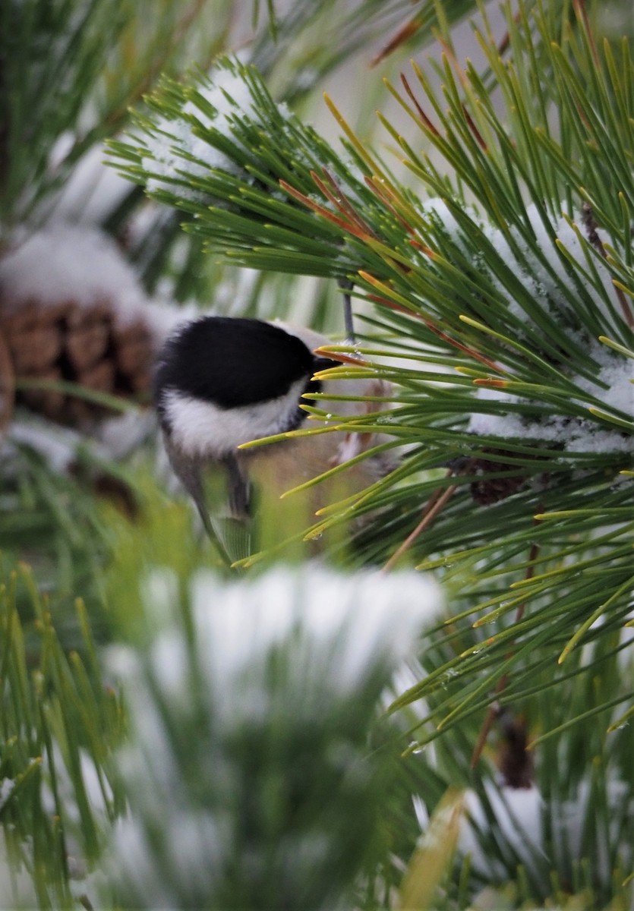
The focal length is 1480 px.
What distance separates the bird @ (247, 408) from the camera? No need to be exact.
approx. 229 millimetres

